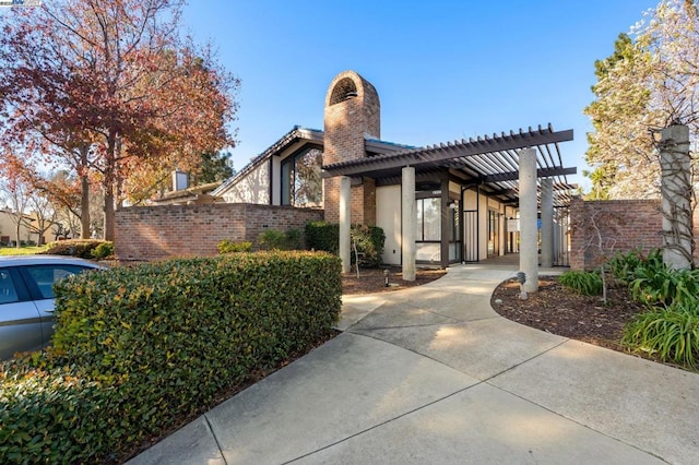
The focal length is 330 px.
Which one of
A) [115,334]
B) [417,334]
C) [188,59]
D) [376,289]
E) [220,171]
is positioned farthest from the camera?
[220,171]

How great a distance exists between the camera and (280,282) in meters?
4.02

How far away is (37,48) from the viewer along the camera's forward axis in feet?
35.3

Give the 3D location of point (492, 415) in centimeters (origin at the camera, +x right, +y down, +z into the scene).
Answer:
(124, 159, 282)

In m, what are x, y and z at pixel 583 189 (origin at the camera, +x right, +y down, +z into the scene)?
(15.82, -2.91, 21.95)

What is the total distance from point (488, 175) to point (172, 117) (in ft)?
43.0

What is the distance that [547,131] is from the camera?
6688 mm

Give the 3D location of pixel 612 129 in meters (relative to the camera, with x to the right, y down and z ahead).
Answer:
(11.05, -4.34, 13.67)

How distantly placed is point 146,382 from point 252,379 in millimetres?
1193

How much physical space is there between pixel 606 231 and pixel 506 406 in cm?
703

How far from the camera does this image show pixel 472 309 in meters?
5.68

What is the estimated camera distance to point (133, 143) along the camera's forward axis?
12.3m

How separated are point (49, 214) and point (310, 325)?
49065 millimetres

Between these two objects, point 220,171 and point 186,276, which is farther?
point 220,171

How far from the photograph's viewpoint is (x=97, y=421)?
2402mm

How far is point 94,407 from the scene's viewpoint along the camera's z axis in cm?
236

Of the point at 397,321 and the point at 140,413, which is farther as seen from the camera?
the point at 397,321

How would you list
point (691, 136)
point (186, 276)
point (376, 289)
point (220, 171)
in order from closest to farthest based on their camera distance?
point (186, 276) < point (376, 289) < point (691, 136) < point (220, 171)

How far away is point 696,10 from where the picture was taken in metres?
10.3

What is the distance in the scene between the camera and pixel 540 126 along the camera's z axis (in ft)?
22.0

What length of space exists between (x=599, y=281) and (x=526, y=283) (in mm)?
1196

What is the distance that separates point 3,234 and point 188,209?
50.3 meters

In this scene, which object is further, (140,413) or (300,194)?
(300,194)
